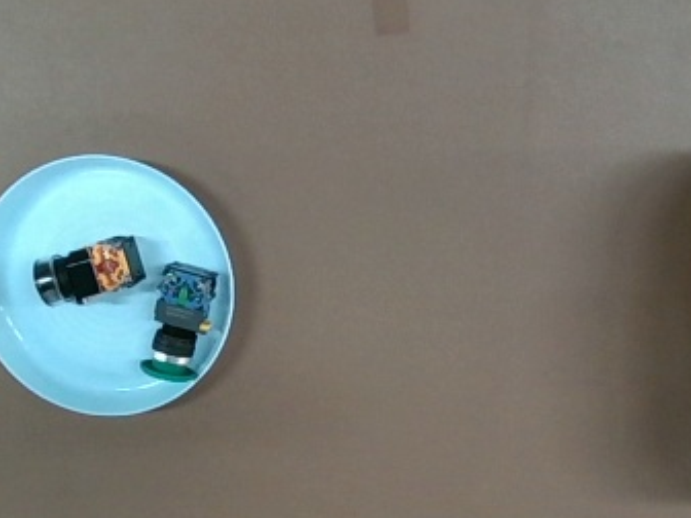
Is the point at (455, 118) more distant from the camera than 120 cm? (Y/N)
N

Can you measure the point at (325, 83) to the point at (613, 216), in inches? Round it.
The distance is about 9 in.

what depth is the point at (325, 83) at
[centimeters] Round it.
Estimated at 54 cm.

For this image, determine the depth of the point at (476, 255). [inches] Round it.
Somewhere near 22 in.

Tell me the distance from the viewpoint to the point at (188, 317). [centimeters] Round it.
54 cm or so.

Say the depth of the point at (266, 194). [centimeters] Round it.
Looks like 56 cm.

